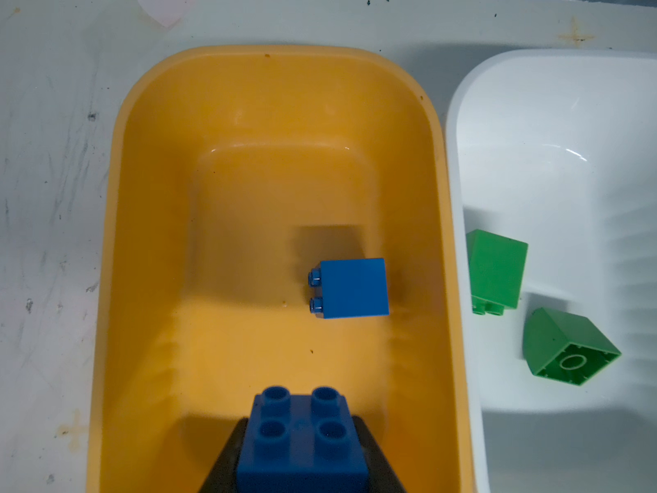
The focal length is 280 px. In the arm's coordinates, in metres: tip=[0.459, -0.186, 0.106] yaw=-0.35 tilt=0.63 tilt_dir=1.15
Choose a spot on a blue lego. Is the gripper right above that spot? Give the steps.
Blue lego: at (301, 454)
Where the gripper would land: (295, 428)
Offset right in the image ≈ 0.000 m
Offset up in the image ≈ 0.003 m
Image right, in the arm's axes = (cos(yaw), sin(yaw)) = (cos(-0.35), sin(-0.35)) = (0.939, -0.343)
Image up, in the arm's axes = (-sin(yaw), cos(yaw)) = (0.343, 0.939)
Move = offset right × image right + offset up × image up = 0.000 × (0.939, -0.343) + 0.003 × (0.343, 0.939) = (0.001, 0.003) m
New position = tip + move = (0.459, -0.186) + (0.001, 0.003) = (0.460, -0.183) m
Distance to move = √(0.001² + 0.003²) = 0.003 m
Lined up (within 0.02 m)? 0.003 < 0.02, so yes
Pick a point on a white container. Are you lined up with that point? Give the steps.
White container: at (575, 130)
Where the gripper would land: (295, 428)
Offset right in the image ≈ 0.192 m
Offset up in the image ≈ 0.150 m
Image right, in the arm's axes = (cos(yaw), sin(yaw)) = (cos(-0.35), sin(-0.35)) = (0.939, -0.343)
Image up, in the arm's axes = (-sin(yaw), cos(yaw)) = (0.343, 0.939)
Move = offset right × image right + offset up × image up = 0.192 × (0.939, -0.343) + 0.150 × (0.343, 0.939) = (0.232, 0.075) m
New position = tip + move = (0.459, -0.186) + (0.232, 0.075) = (0.691, -0.111) m
Distance to move = √(0.232² + 0.075²) = 0.244 m
Lined up (within 0.02 m)? 0.244 ≥ 0.02, so no
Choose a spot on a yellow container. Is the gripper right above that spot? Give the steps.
Yellow container: at (279, 149)
Where the gripper would land: (295, 428)
Offset right in the image ≈ -0.007 m
Offset up in the image ≈ 0.147 m
Image right, in the arm's axes = (cos(yaw), sin(yaw)) = (cos(-0.35), sin(-0.35)) = (0.939, -0.343)
Image up, in the arm's axes = (-sin(yaw), cos(yaw)) = (0.343, 0.939)
Move = offset right × image right + offset up × image up = -0.007 × (0.939, -0.343) + 0.147 × (0.343, 0.939) = (0.044, 0.140) m
New position = tip + move = (0.459, -0.186) + (0.044, 0.140) = (0.503, -0.046) m
Distance to move = √(0.044² + 0.140²) = 0.147 m
Lined up (within 0.02 m)? 0.147 ≥ 0.02, so no
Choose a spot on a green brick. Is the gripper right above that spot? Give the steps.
Green brick: at (567, 350)
Where the gripper would land: (295, 428)
Offset right in the image ≈ 0.170 m
Offset up in the image ≈ 0.016 m
Image right, in the arm's axes = (cos(yaw), sin(yaw)) = (cos(-0.35), sin(-0.35)) = (0.939, -0.343)
Image up, in the arm's axes = (-sin(yaw), cos(yaw)) = (0.343, 0.939)
Move = offset right × image right + offset up × image up = 0.170 × (0.939, -0.343) + 0.016 × (0.343, 0.939) = (0.165, -0.043) m
New position = tip + move = (0.459, -0.186) + (0.165, -0.043) = (0.624, -0.229) m
Distance to move = √(0.165² + (-0.043)²) = 0.171 m
Lined up (within 0.02 m)? 0.171 ≥ 0.02, so no
